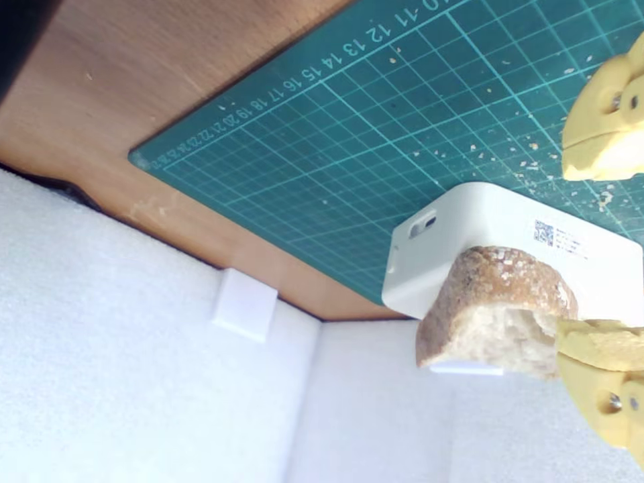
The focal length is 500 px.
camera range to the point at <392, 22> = 8.9 in
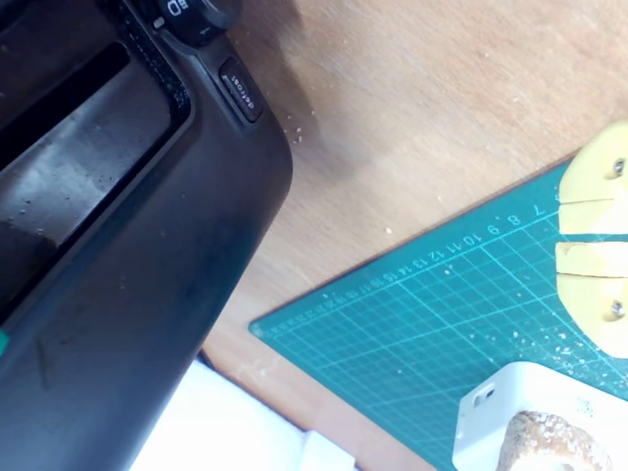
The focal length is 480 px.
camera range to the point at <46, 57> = 6.2 in
